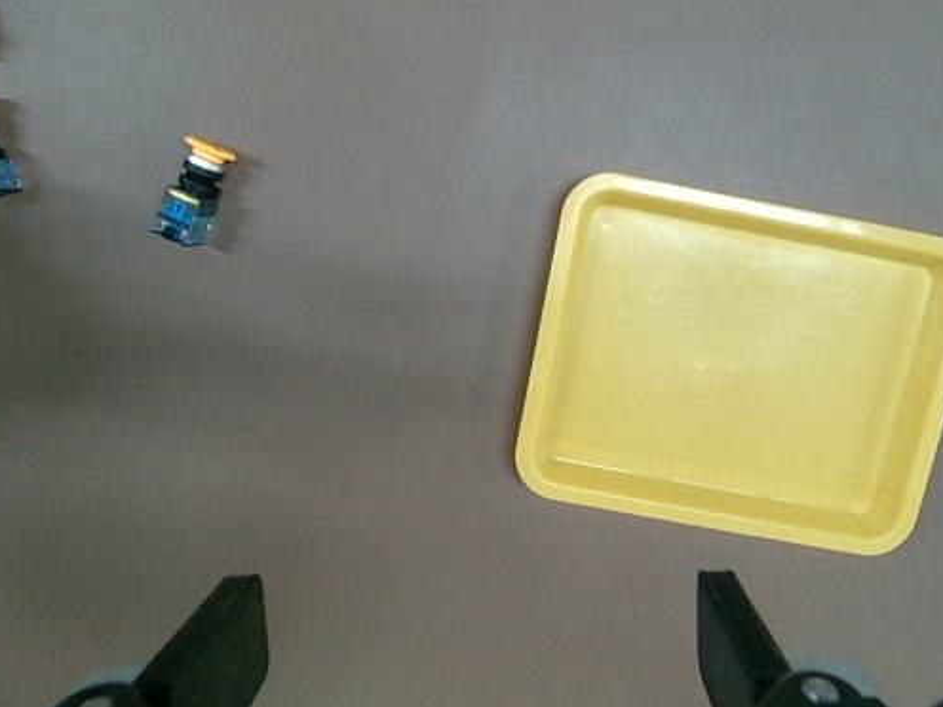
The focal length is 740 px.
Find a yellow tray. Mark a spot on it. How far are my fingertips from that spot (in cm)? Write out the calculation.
Where the fingertips would meet: pixel (482, 586), depth ≈ 16.4 cm
Yellow tray: pixel (744, 371), depth ≈ 60.6 cm
Ahead = object depth − fingertip depth = 60.6 − 16.4 = 44.2 cm
Right of the fingertips ≈ 18.6 cm
Down from the fingertips ≈ -1.6 cm
Straight-line distance = √(ahead² + right² + down²) = √(44.2² + 18.6² + (-1.6)²) = 48.0 cm
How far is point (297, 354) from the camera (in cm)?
60.7
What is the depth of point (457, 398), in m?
0.612
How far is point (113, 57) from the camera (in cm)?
57.2
